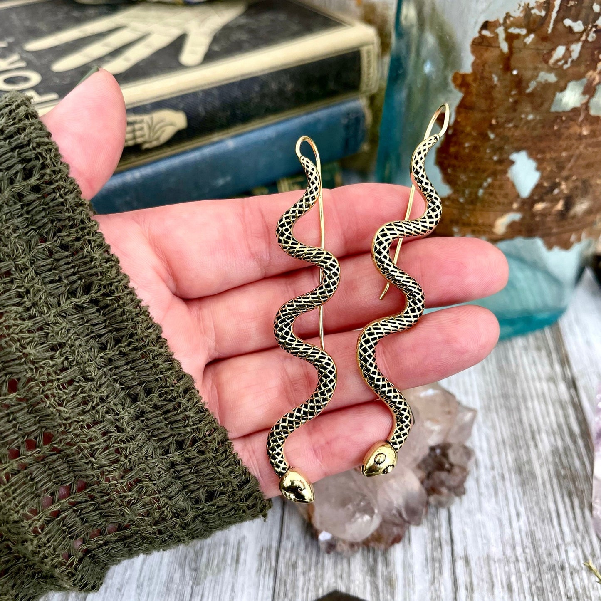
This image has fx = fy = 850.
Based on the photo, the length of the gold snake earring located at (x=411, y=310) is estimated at 8.9 cm.
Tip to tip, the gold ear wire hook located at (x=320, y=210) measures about 5.3 cm.
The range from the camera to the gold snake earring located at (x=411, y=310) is 20.5 cm.
